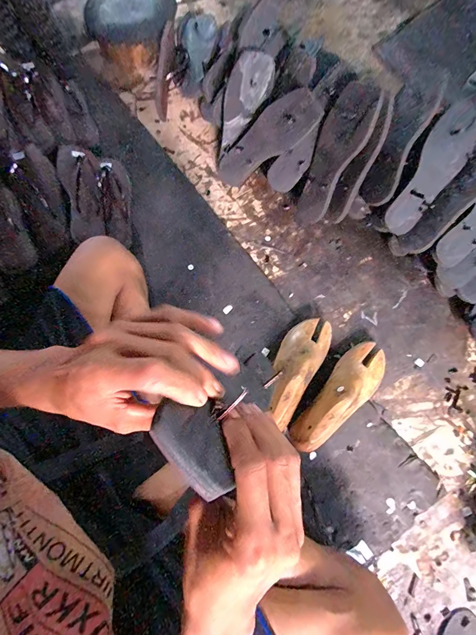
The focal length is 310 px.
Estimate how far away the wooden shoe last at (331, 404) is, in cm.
52.5
